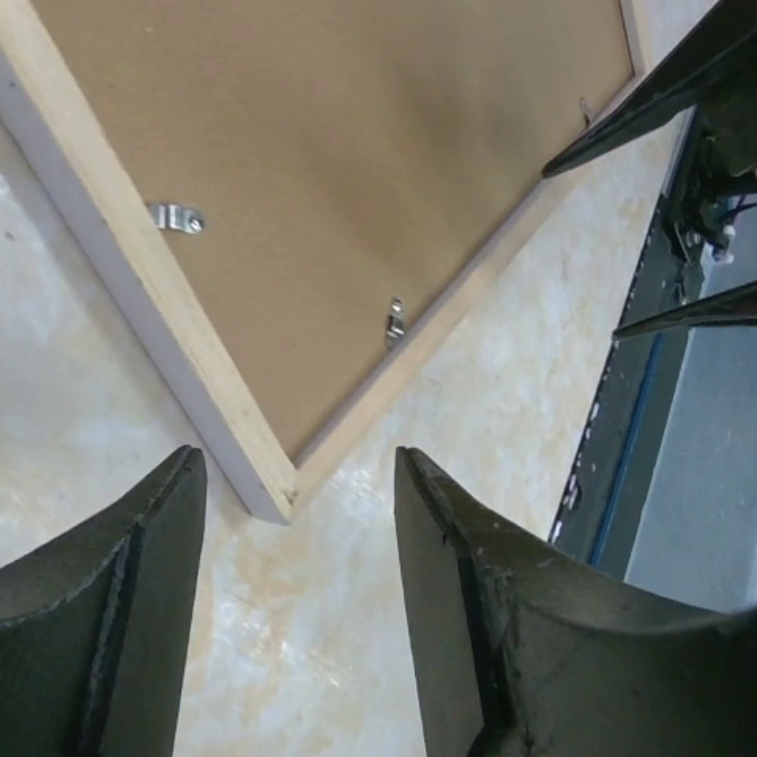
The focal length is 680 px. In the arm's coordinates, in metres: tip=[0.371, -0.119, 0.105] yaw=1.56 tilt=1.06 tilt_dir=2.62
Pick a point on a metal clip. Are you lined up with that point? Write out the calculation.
Metal clip: at (174, 216)
Spot straight below the gripper: (106, 437)
Error right in the image ≈ 0.016 m
Error up in the image ≈ 0.071 m
Image right, in the arm's axes = (cos(yaw), sin(yaw)) = (cos(1.56), sin(1.56)) = (0.011, 1.000)
Image up, in the arm's axes = (-sin(yaw), cos(yaw)) = (-1.000, 0.011)
Move = error right * image right + error up * image up = 0.016 * (0.011, 1.000) + 0.071 * (-1.000, 0.011) = (-0.071, 0.017) m
Goal = tip + move = (0.371, -0.119) + (-0.071, 0.017) = (0.300, -0.102) m
Length of the move = sqrt((-0.071)^2 + 0.017^2) = 0.073 m
Lined up (within 0.02 m)? 0.073 >= 0.02, so no
